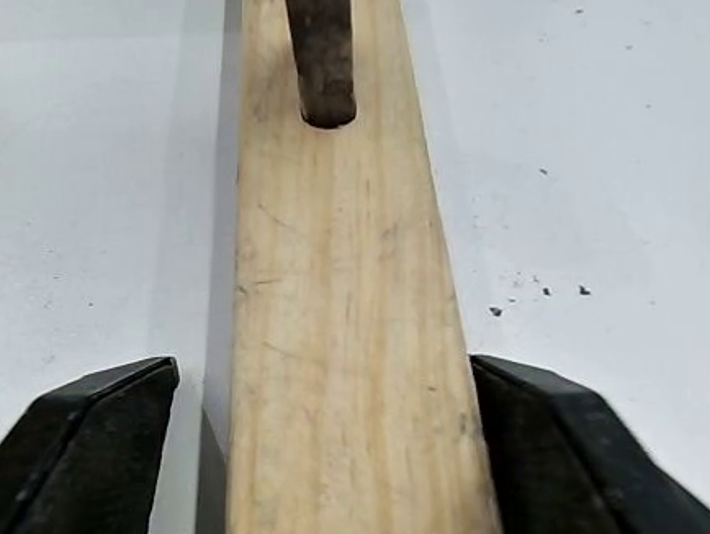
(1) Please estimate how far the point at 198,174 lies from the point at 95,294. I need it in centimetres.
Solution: Around 4.0 cm
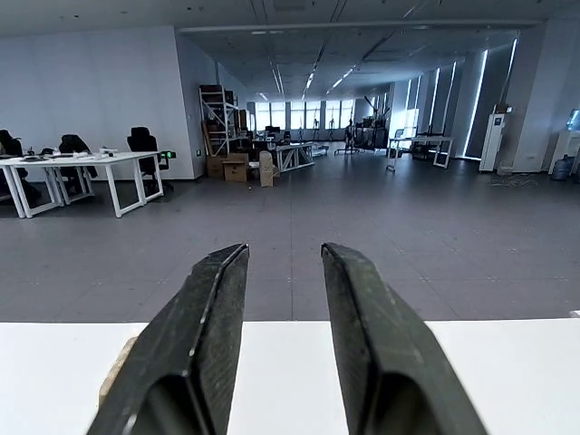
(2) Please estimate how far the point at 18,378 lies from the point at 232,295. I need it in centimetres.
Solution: Around 53.0 cm
